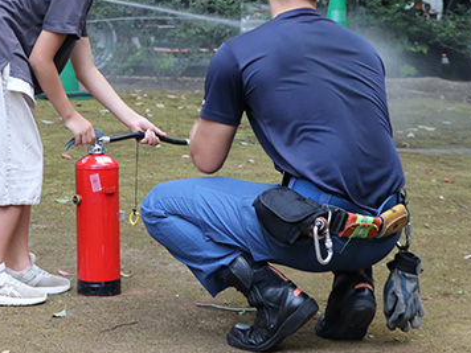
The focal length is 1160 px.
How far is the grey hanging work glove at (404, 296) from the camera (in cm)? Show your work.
Opposite edges: (401, 250), (405, 332)
Actual size ≈ 26.8 cm
Apparent size = √((405 - 401)² + (332 - 250)²) = 82 px
Depth = focal length · actual size / apparent size = 1160 · 26.8 / 82 = 379.1 cm
